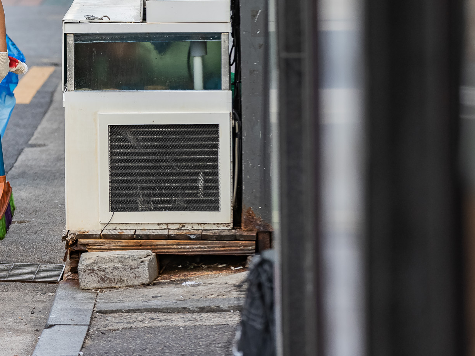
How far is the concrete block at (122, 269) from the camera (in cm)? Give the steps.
Edges: (77, 270), (158, 267)
Physical size ≈ 33.1 cm
Size in the image = √((158 - 77)² + (270 - 267)²) = 81 px
Focal length ≈ 2600 px
Depth = focal length · physical size / size in the image = 2600 · 33.1 / 81 = 1062.5 cm
